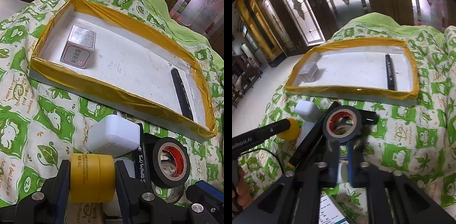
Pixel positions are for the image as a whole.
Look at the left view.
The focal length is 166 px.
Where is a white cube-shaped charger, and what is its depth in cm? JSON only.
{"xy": [116, 136], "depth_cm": 14.4}
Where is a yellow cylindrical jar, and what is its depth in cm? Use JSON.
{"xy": [91, 178], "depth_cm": 10.3}
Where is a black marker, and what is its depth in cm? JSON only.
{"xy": [182, 91], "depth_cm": 26.9}
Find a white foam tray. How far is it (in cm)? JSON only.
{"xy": [94, 85], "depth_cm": 16.7}
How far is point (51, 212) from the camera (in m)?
0.07
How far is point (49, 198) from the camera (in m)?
0.07
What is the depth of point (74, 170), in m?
0.10
